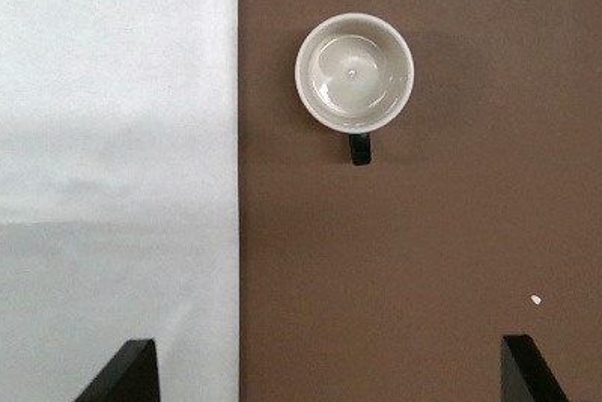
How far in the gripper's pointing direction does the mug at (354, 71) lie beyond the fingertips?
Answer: 392 millimetres
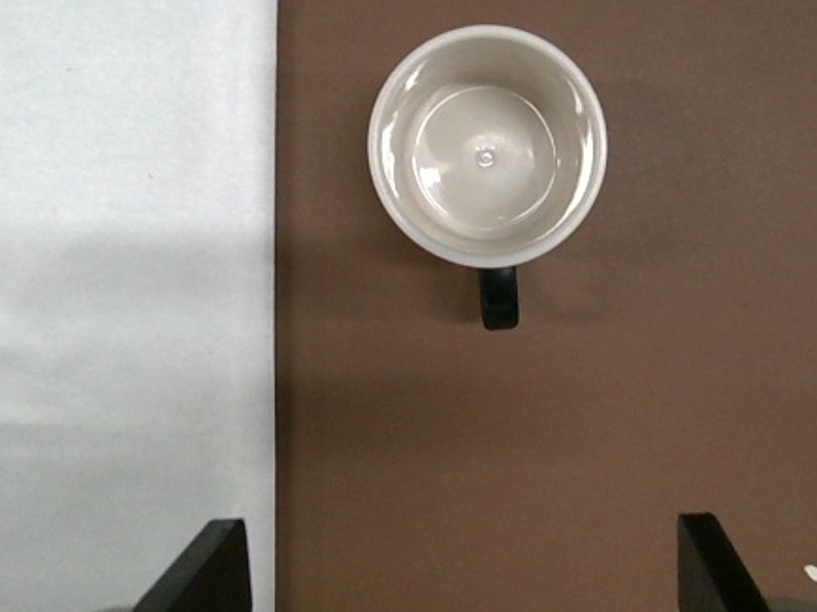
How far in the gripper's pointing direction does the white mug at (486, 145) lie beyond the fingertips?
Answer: 219 millimetres
